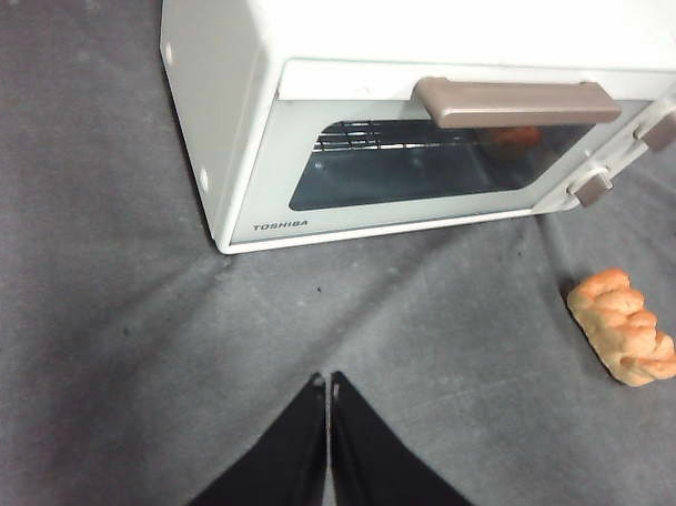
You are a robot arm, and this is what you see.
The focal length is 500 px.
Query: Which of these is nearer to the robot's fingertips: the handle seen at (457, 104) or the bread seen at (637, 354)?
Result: the handle
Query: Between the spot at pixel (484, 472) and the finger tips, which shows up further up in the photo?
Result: the finger tips
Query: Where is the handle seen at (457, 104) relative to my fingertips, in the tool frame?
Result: right 6.3 cm, up 5.9 cm, forward 16.1 cm
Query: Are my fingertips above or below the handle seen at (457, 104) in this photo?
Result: below
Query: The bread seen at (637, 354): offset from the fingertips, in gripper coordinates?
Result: right 25.5 cm, down 14.5 cm, forward 26.4 cm
